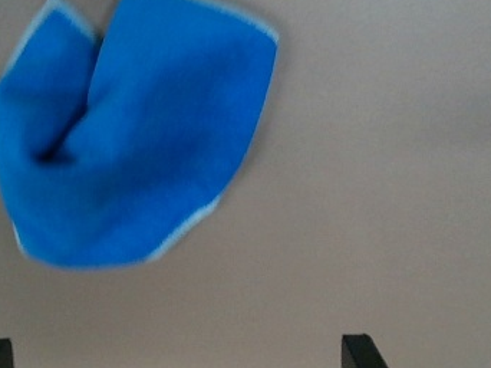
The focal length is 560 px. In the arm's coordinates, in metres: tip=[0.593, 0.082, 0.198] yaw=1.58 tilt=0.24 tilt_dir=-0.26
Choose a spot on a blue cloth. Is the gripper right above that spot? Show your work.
Blue cloth: at (122, 131)
Where the gripper would land: (215, 140)
Error right in the picture ≈ -0.043 m
Error up in the picture ≈ 0.022 m
Picture right, in the arm's axes = (cos(yaw), sin(yaw)) = (cos(1.58), sin(1.58)) = (-0.009, 1.000)
Picture up, in the arm's axes = (-sin(yaw), cos(yaw)) = (-1.000, -0.009)
Move = error right × picture right + error up × picture up = -0.043 × (-0.009, 1.000) + 0.022 × (-1.000, -0.009) = (-0.022, -0.043) m
New position = tip + move = (0.593, 0.082) + (-0.022, -0.043) = (0.571, 0.039) m
Distance to move = √((-0.022)² + (-0.043)²) = 0.048 m
Lined up (within 0.02 m)? 0.048 ≥ 0.02, so no
